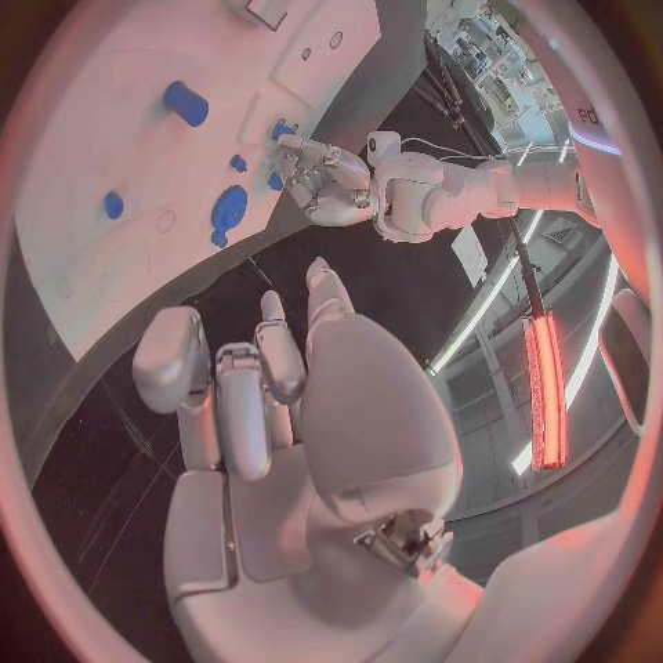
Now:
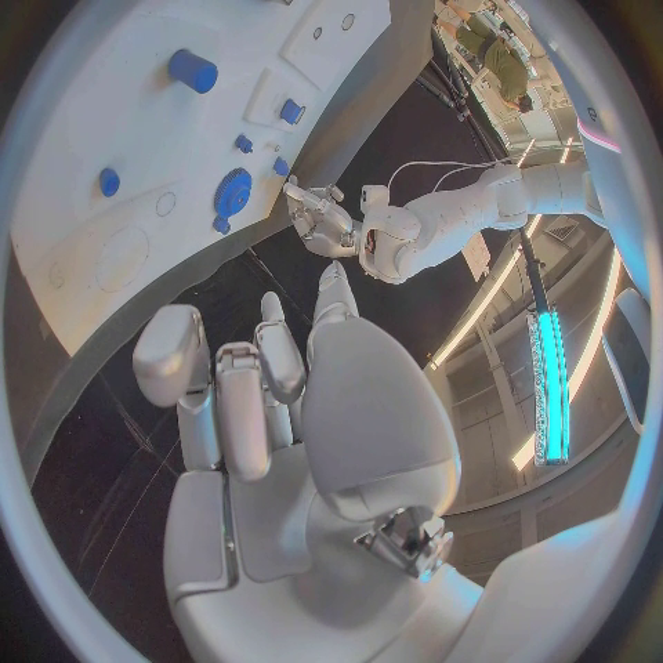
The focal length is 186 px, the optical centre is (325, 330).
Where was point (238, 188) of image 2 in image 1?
[234, 204]
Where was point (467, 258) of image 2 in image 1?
[464, 265]
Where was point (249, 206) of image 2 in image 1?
[245, 220]
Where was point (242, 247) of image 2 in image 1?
[241, 258]
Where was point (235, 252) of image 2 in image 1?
[234, 262]
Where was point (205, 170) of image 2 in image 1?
[202, 189]
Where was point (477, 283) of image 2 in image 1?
[474, 289]
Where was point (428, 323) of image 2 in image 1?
[426, 330]
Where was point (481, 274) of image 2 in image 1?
[478, 279]
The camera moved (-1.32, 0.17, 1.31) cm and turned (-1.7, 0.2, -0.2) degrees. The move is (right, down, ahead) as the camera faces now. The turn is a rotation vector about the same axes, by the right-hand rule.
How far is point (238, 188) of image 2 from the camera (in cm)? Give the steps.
Match in image 1: (234, 204)
Lens distortion: too large to triangulate
Depth: about 19.8 cm
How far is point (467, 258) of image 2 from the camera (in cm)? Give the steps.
Match in image 1: (464, 265)
Lens distortion: too large to triangulate
Depth: about 91.3 cm
